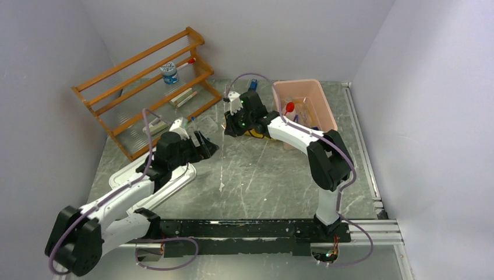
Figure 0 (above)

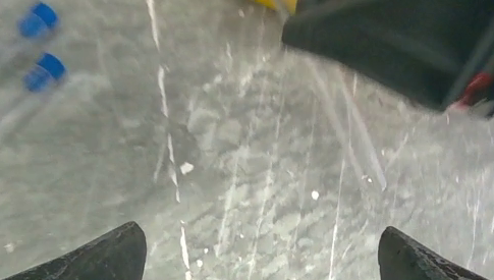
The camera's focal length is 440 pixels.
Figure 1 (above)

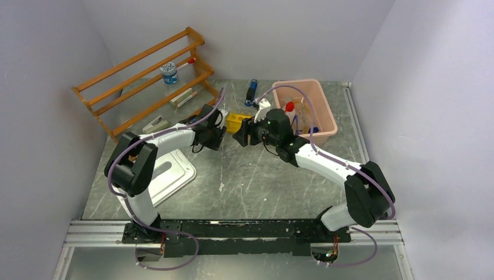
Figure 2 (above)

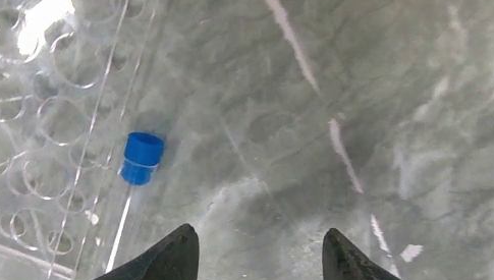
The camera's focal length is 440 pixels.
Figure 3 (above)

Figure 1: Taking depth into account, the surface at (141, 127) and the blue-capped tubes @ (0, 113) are 0.072 metres apart.
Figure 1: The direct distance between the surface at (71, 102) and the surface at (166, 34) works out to 0.076 metres.
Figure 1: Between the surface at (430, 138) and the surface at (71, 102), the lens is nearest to the surface at (71, 102).
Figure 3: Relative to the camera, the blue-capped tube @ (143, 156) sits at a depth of 0.160 metres.
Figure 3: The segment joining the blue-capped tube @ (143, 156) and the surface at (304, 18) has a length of 0.075 metres.
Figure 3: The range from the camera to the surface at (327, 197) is 0.168 metres.
